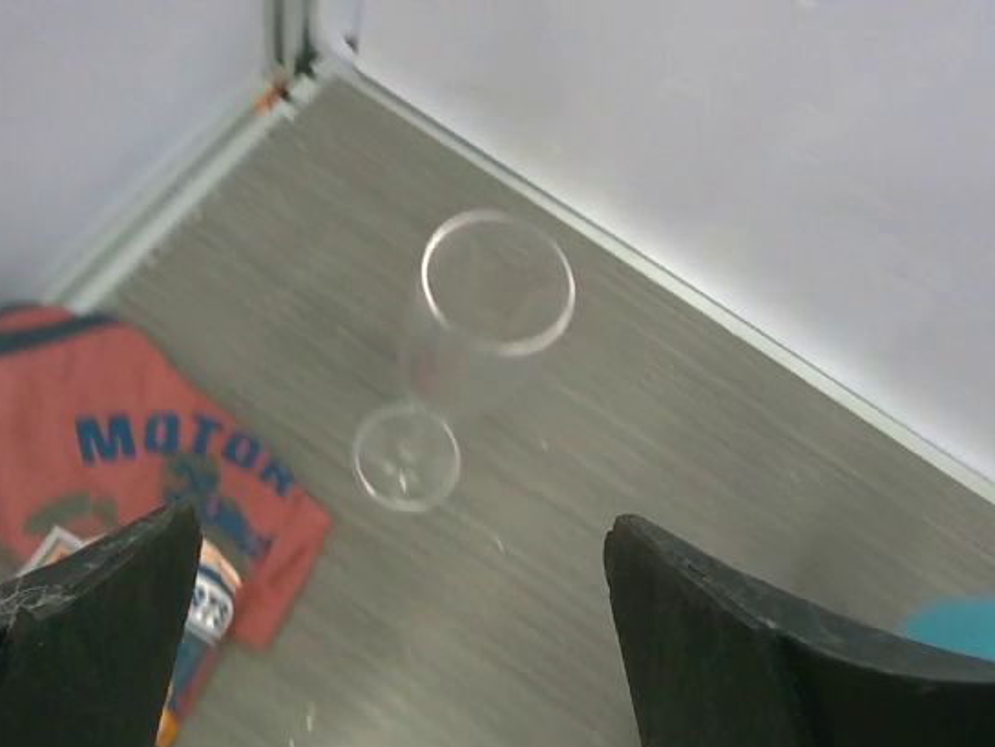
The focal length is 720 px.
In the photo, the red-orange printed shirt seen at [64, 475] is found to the left of the gripper.
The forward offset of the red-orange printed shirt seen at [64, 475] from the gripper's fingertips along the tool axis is 0.139 meters.
